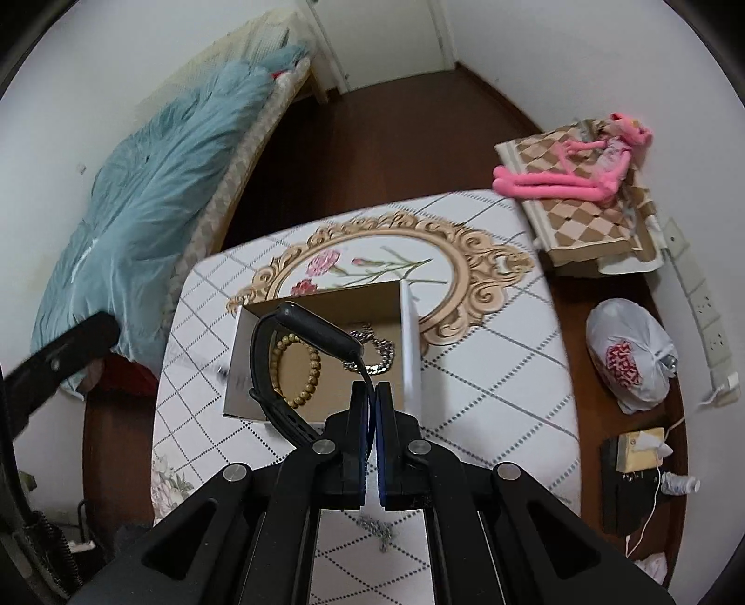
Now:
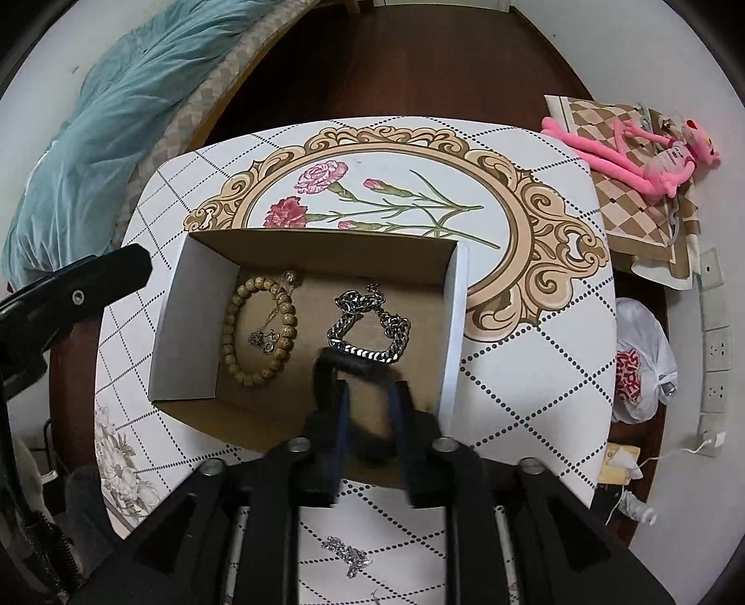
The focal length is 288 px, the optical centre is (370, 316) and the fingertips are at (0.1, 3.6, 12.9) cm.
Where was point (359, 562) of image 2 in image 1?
[388, 535]
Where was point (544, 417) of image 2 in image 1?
[505, 386]
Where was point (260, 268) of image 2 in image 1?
[290, 327]
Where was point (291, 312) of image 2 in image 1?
[315, 352]
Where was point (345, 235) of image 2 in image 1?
[340, 292]
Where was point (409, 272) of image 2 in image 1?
[385, 309]
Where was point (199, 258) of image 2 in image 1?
[250, 325]
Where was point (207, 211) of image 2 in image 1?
[244, 297]
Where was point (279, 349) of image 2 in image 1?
[310, 377]
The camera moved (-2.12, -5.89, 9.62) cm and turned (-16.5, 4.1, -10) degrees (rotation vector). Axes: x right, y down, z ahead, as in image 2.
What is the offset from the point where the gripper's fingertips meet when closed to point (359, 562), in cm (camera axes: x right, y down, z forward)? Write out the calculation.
Match in image 1: (388, 535)
Lens distortion: too large to triangulate
Depth by eye ≈ 16.4 cm
Right of the camera ≈ -0.9 cm
Down from the camera ≈ 19.3 cm
From the fingertips = (right, down, depth) - fingertips = (-0.9, 19.3, 16.4) - (0.1, 3.6, 12.9) = (-1.0, 15.7, 3.5) cm
Would closing now pinch that exact spot? no
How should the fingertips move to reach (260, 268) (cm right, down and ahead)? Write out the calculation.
Match in image 1: (290, 327)
Lens distortion: too large to triangulate
Depth by eye ≈ 21.8 cm
Right of the camera ≈ -8.9 cm
Down from the camera ≈ -3.9 cm
From the fingertips = (right, down, depth) - fingertips = (-8.9, -3.9, 21.8) - (0.1, 3.6, 12.9) = (-9.0, -7.5, 8.9) cm
Would closing now pinch that exact spot? no
